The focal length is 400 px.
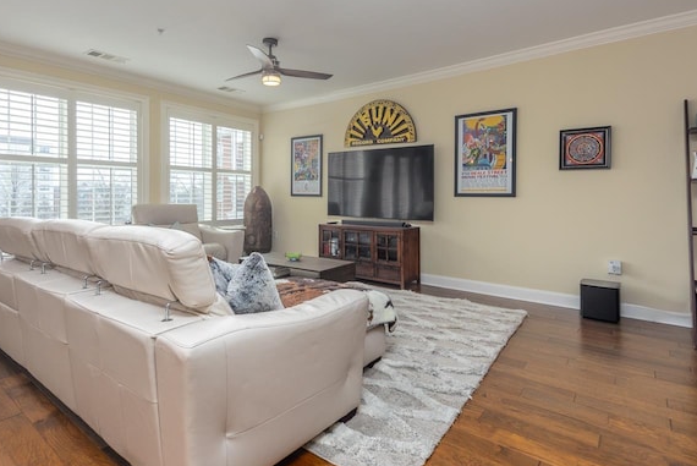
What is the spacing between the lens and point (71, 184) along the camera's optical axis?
4443 mm

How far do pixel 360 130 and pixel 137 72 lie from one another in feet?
9.35

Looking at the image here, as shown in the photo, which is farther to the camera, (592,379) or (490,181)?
(490,181)

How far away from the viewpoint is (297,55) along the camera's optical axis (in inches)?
163

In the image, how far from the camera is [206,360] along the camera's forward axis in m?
1.20

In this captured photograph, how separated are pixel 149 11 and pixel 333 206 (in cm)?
318

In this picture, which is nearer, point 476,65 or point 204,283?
point 204,283

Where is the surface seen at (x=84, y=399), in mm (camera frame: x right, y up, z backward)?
(-1118, -705, -1681)

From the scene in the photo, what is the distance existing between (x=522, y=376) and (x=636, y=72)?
2.94 metres

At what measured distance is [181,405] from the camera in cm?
120

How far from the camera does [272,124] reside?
21.5 ft

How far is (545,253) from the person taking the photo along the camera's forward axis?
4186mm

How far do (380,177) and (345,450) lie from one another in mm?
3811

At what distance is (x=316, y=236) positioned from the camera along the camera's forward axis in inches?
239

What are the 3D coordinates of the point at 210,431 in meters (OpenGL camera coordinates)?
(-0.43, -0.62, -1.26)

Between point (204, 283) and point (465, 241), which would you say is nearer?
point (204, 283)

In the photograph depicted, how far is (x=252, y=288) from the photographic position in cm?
166

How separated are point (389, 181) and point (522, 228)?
1.63 metres

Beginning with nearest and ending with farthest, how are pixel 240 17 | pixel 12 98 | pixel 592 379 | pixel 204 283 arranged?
pixel 204 283 < pixel 592 379 < pixel 240 17 < pixel 12 98

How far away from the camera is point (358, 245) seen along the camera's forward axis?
199 inches

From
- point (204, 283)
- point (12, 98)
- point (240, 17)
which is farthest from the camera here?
point (12, 98)

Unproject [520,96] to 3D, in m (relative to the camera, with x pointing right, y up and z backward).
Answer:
(1.78, 1.42, -4.24)

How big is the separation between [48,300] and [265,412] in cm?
122
